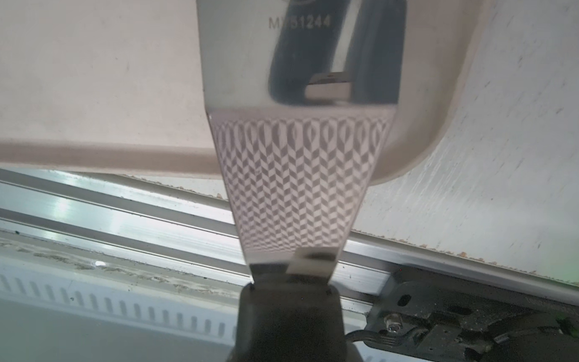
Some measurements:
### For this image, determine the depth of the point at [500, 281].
18.3 centimeters

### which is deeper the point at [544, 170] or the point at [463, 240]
the point at [463, 240]

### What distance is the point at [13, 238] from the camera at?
17.1 centimeters

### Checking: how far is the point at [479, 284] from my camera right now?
18.2 centimeters

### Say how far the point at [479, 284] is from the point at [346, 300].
8.0 centimeters

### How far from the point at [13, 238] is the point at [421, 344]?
26.8 centimeters

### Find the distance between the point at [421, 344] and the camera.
17.4 centimeters

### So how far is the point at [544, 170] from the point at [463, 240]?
4.8 centimeters

